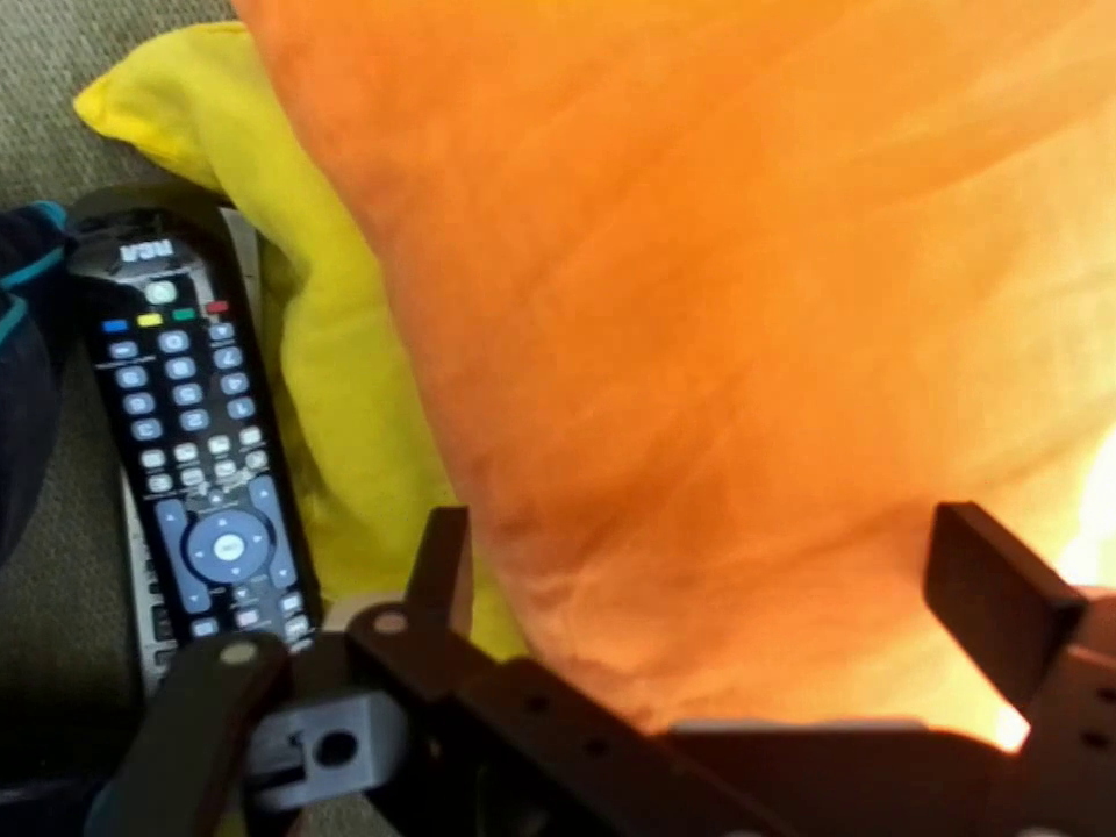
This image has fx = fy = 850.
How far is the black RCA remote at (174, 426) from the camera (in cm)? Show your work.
Real span ≈ 4.7 cm
Endpoints: (117, 442), (270, 401)
Span in the image = sqrt((270 - 117)^2 + (442 - 401)^2) = 158 px
Depth = focal length * real span / span in the image = 850 * 4.7 / 158 = 25.3 cm
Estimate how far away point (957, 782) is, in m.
0.088
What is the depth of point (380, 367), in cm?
25.4
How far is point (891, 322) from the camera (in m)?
0.158
